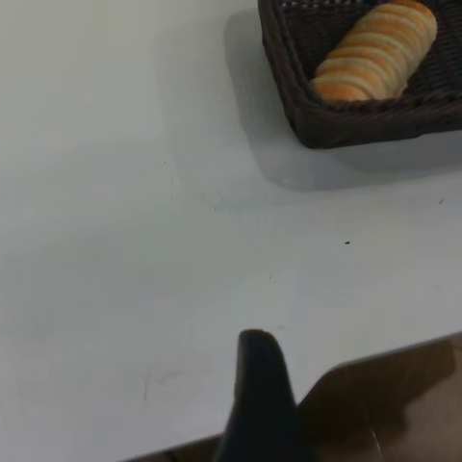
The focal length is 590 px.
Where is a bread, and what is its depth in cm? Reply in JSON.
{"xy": [378, 50], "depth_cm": 46.4}
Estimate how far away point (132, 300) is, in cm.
45.3
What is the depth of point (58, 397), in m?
0.425
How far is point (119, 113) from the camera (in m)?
0.522
